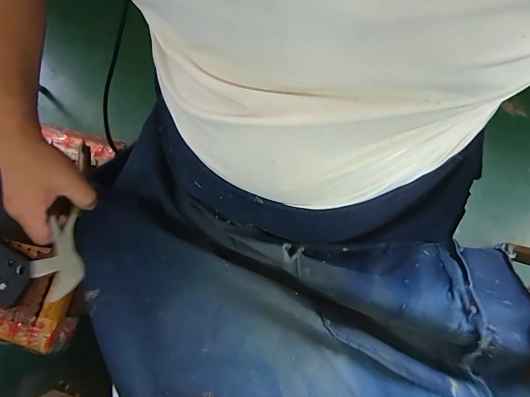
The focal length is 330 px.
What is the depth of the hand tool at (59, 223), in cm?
37.3
